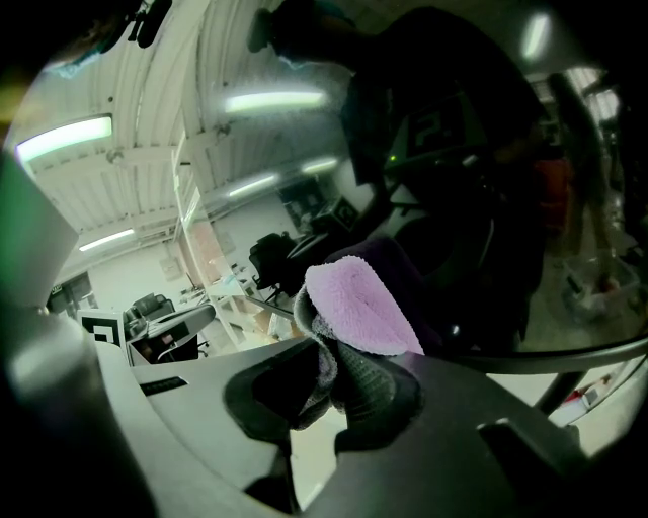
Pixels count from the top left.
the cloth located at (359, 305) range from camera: 3.3 inches
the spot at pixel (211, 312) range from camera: 7.6 inches
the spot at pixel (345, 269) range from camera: 3.6 inches
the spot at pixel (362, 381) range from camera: 2.8 inches
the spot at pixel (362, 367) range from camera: 2.9 inches
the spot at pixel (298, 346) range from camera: 3.2 inches
